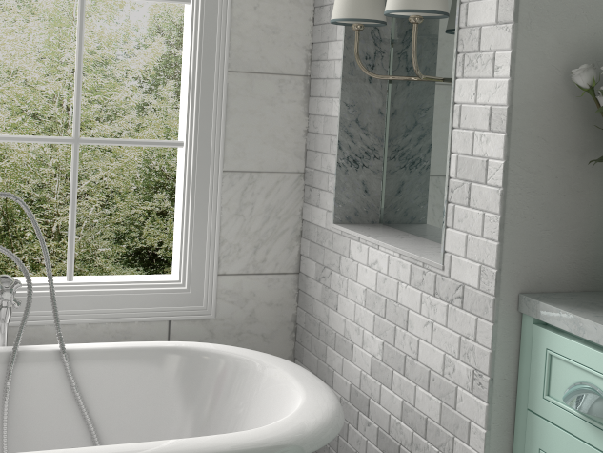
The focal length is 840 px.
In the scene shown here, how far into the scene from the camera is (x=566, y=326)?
2.02m

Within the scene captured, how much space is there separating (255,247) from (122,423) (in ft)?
2.66

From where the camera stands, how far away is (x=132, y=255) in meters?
8.22

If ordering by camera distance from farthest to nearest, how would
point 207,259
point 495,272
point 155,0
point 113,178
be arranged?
point 113,178, point 207,259, point 155,0, point 495,272

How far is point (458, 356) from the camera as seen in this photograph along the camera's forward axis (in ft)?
7.54

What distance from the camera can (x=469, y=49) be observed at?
222 centimetres

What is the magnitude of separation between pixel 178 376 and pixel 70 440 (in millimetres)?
389

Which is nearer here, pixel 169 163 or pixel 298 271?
pixel 298 271

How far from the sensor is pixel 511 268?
84.8 inches

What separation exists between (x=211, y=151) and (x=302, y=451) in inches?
49.3

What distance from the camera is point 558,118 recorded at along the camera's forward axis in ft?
7.02

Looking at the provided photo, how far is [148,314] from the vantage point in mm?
3063

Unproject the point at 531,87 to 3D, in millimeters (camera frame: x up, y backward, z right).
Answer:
(342, -2095, 560)

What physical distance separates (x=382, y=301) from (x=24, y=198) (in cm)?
581

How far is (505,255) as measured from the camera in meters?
2.14

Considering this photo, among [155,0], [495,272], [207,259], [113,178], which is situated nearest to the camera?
[495,272]

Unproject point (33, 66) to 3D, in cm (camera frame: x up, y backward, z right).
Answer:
(147, -755, -247)

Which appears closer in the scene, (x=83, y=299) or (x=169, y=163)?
(x=83, y=299)

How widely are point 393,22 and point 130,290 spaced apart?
1.33 meters

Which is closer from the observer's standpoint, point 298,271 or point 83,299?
point 83,299

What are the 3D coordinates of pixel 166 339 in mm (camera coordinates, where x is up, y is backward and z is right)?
(-409, -3110, -495)

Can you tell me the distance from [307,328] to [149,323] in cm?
59

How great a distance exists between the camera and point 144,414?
9.12 ft
